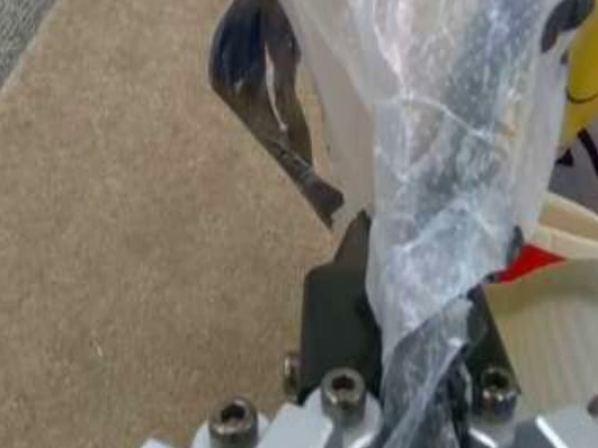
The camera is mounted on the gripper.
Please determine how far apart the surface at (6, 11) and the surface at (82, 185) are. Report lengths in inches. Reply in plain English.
In the real scene, the surface at (6, 11) and the surface at (82, 185) are separated by 6.2 inches, point to point.
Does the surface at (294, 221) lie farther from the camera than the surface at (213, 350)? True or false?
true
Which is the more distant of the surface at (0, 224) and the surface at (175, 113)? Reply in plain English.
Out of the surface at (0, 224) and the surface at (175, 113), the one further from the camera is the surface at (175, 113).
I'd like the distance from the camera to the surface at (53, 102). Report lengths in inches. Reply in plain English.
The distance between the lens and the surface at (53, 102) is 19.3 inches.
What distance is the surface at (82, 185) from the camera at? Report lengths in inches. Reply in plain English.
The surface at (82, 185) is at a depth of 18.4 inches.
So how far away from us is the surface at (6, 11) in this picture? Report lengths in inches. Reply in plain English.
By my estimate, the surface at (6, 11) is 20.4 inches from the camera.
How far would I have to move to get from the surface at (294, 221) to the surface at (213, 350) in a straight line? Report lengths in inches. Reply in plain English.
The surface at (294, 221) and the surface at (213, 350) sit about 4.9 inches from each other.
